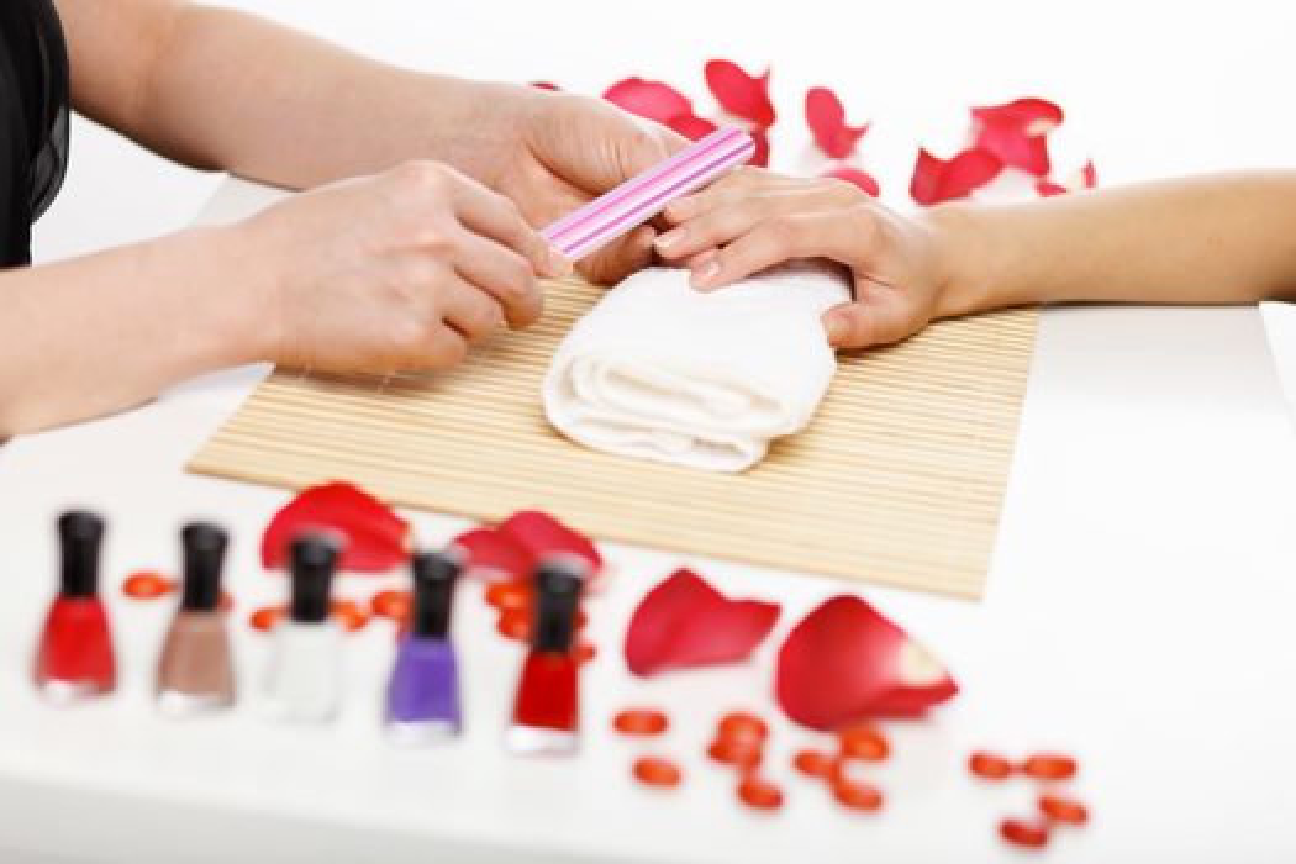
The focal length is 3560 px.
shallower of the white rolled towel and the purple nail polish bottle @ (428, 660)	purple nail polish bottle
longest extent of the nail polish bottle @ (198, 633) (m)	0.08
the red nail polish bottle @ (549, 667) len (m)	0.08
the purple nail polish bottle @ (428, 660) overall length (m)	0.08
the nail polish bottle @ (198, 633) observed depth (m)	1.45
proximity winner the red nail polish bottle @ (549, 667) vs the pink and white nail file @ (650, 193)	red nail polish bottle
